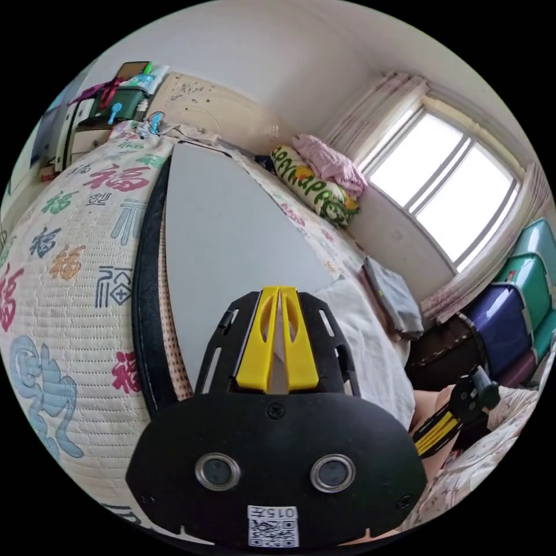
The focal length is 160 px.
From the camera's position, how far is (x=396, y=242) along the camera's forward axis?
150.3 centimetres

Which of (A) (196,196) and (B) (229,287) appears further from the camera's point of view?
(A) (196,196)

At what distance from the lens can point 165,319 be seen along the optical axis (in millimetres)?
215

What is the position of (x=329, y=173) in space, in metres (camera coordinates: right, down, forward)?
(0.466, -1.086, 1.345)

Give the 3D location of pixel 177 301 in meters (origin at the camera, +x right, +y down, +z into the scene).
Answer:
(-0.174, 0.029, 0.238)

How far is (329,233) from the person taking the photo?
125.3 cm

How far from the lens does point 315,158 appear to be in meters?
1.40

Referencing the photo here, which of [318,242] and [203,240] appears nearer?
[203,240]

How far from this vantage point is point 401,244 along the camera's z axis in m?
1.47

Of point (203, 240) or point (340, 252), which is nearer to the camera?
point (203, 240)

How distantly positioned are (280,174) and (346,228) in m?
1.06

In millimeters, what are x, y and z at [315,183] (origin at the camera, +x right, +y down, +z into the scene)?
(333, -984, 1395)

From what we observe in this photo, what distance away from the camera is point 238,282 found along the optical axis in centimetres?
33.9

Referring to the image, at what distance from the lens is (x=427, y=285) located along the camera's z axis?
1.26m

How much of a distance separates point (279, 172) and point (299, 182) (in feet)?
1.47

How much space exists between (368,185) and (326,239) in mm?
1346

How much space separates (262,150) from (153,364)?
2.70 metres

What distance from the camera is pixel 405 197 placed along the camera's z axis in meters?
1.58

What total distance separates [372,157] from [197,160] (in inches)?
92.02

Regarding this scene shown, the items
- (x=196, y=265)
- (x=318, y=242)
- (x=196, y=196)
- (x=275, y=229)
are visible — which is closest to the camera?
(x=196, y=265)

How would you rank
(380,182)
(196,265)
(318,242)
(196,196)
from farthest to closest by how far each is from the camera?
(380,182) > (318,242) > (196,196) > (196,265)

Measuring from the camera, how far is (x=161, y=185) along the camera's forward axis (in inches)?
16.02

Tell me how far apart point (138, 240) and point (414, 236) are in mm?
2088
